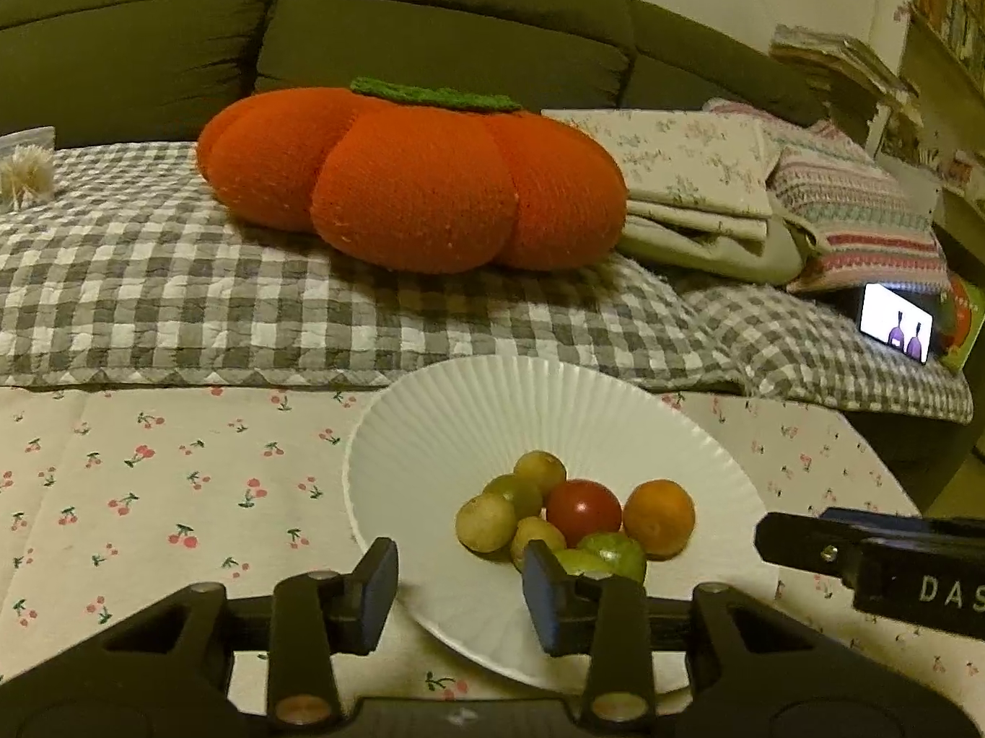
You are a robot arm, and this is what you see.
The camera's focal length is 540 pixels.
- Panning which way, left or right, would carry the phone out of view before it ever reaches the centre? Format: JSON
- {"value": "left"}
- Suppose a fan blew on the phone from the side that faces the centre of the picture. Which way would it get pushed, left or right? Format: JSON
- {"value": "right"}
